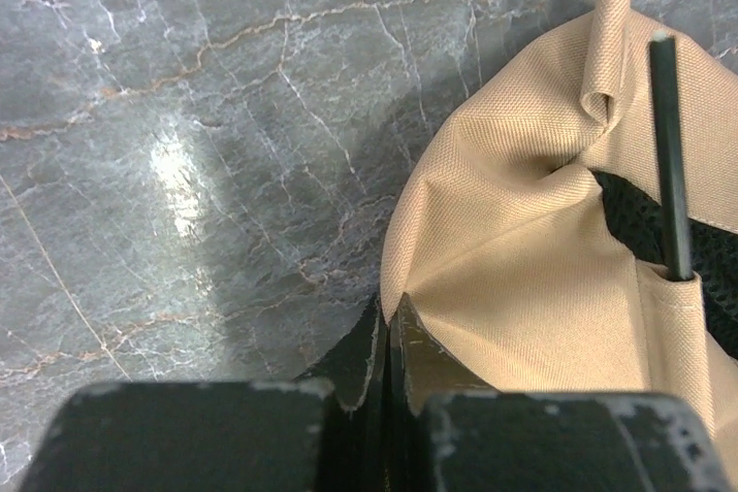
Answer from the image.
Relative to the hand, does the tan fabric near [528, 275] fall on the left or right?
Right
